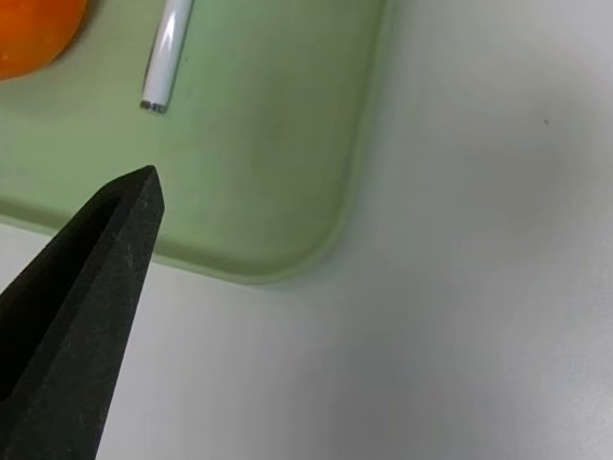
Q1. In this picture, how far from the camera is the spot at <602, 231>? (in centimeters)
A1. It's about 21.5 cm away.

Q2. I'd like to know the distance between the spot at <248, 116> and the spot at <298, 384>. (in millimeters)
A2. Approximately 95 mm.

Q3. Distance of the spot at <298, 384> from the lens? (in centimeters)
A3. That's 24.5 cm.

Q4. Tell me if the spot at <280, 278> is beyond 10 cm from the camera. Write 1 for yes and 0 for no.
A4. 1

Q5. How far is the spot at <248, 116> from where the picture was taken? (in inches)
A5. Around 9.8 in.

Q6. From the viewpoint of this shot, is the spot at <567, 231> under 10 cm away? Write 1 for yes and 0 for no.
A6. 0

